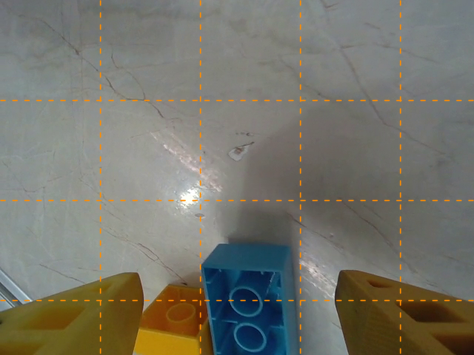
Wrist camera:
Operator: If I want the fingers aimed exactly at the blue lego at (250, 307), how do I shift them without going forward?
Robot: Right by 0.005 m, down by 0.020 m.
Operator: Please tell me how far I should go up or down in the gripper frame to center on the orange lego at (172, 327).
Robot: Down by 0.037 m.
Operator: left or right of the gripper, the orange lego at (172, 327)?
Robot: Left.
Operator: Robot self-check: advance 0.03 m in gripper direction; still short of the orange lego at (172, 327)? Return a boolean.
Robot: False
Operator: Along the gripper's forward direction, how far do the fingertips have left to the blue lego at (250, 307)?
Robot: 0.009 m.
